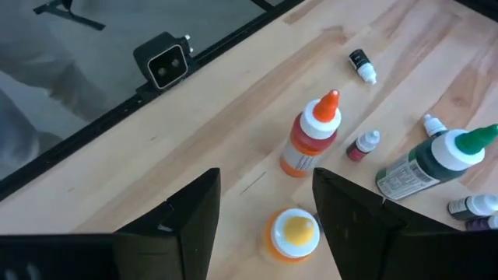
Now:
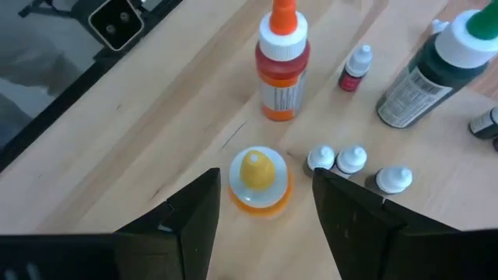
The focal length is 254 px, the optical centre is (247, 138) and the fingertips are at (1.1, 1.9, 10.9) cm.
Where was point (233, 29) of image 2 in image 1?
[262, 88]
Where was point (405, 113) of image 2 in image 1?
[400, 190]
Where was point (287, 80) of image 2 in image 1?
[314, 152]
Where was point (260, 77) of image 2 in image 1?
[291, 142]
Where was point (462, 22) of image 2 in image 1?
[452, 137]
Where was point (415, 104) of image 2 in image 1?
[409, 185]
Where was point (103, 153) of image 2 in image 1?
[132, 179]
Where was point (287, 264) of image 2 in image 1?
out of view
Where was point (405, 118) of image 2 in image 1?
[400, 193]
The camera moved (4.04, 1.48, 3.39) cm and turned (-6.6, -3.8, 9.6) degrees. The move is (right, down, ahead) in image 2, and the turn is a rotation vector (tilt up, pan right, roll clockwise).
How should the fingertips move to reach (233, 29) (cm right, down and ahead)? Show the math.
Match in image 1: (262, 88)
Lens distortion: small
With the camera's turn undone = (262, 88) rotated by (6.6, 3.8, -9.6) degrees = (268, 53)
Disparity in x = 268 − 233 = 35 px
Pixels from centre = 268 − 247 = 21 px
Depth = (focal length × move right − pixels from centre × move ahead) / disparity = (254 × 4.04 − 21 × 3.39) / 35 = (1026.16 − 71.19) / 35 = 954.97 / 35 = 27.3 cm
Right of the camera = (x − centre x) × depth / focal length = (233 − 247) × 27.3 / 254 = -1.5 cm
Down from the camera = (y − centre y) × depth / focal length = (29 − 138) × 27.3 / 254 = -11.7 cm
From the fingertips = (right, down, depth) − fingertips = (-1.5, -11.7, 27.3) − (1.1, 1.9, 10.9) = (-2.6, -13.6, 16.4) cm
Between the fingers? no
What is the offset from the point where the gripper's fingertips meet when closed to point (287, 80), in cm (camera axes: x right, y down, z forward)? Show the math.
Match in image 1: (314, 152)
Lens distortion: small
With the camera's turn undone = (314, 152) rotated by (6.6, 3.8, -9.6) degrees = (331, 110)
Disparity in x = 331 − 287 = 44 px
Pixels from centre = 331 − 247 = 84 px
Depth = (focal length × move right − pixels from centre × move ahead) / disparity = (254 × 4.04 − 84 × 3.39) / 44 = (1026.16 − 284.76) / 44 = 741.4 / 44 = 16.8 cm
Right of the camera = (x − centre x) × depth / focal length = (287 − 247) × 16.8 / 254 = 2.6 cm
Down from the camera = (y − centre y) × depth / focal length = (80 − 138) × 16.8 / 254 = -3.8 cm
From the fingertips = (right, down, depth) − fingertips = (2.6, -3.8, 16.8) − (1.1, 1.9, 10.9) = (1.5, -5.7, 5.9) cm
Between the fingers? no
